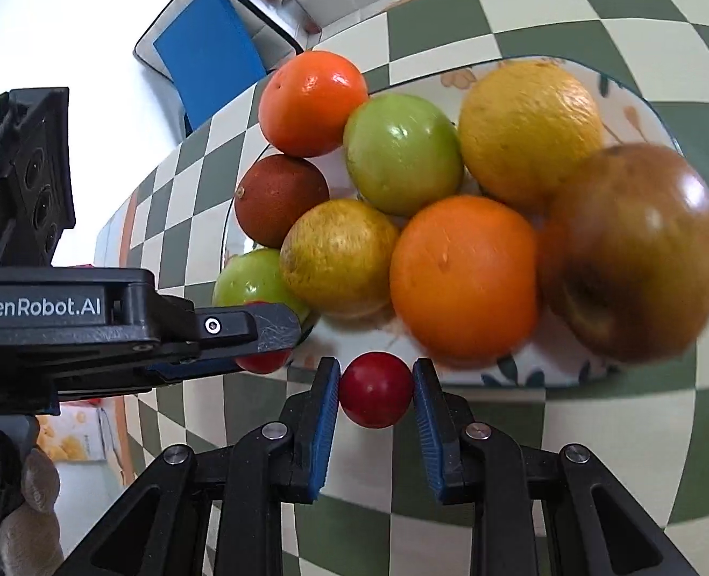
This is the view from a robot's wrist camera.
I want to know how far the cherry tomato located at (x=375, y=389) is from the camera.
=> 115 mm
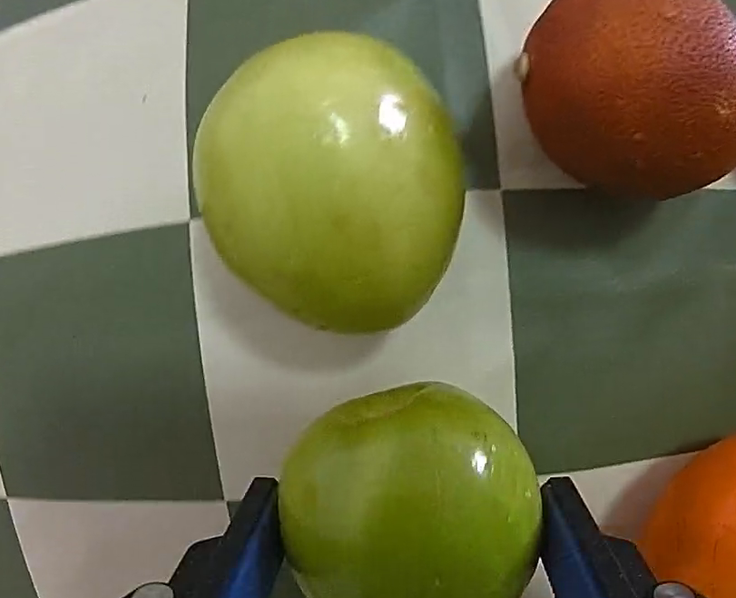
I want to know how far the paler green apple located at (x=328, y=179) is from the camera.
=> 94 mm
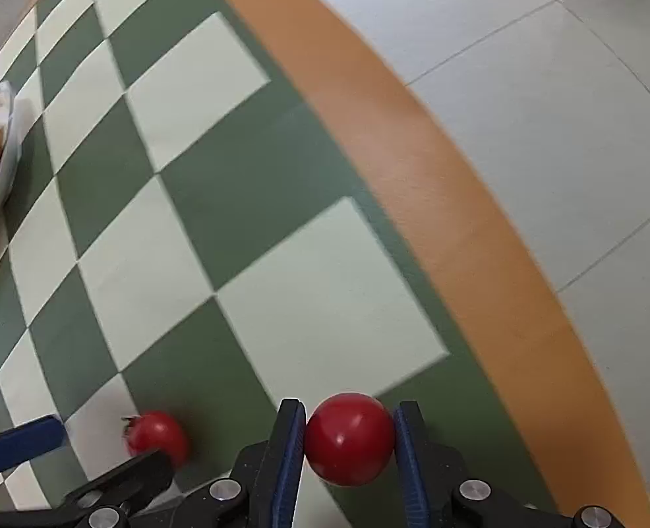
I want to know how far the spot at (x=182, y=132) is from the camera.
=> 201 mm
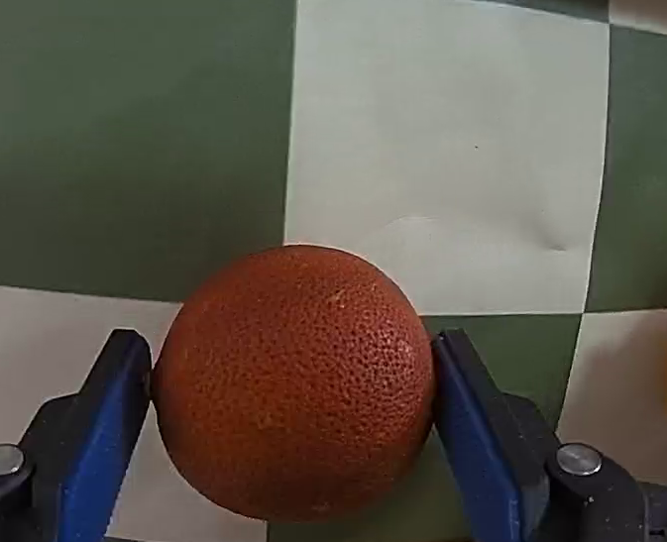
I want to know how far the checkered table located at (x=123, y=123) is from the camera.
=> 130 mm
